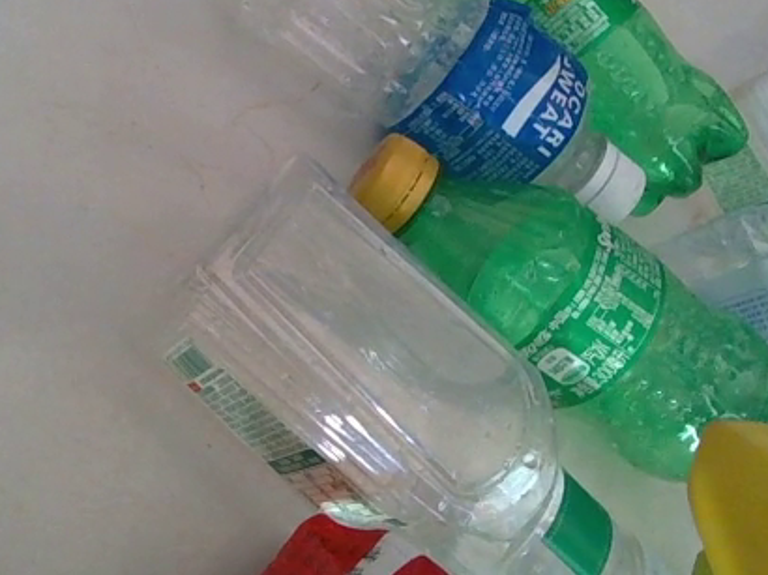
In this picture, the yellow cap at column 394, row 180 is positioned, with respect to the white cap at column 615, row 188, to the left.
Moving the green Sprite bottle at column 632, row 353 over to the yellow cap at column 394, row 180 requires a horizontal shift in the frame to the left.
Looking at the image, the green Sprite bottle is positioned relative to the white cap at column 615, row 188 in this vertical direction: down.
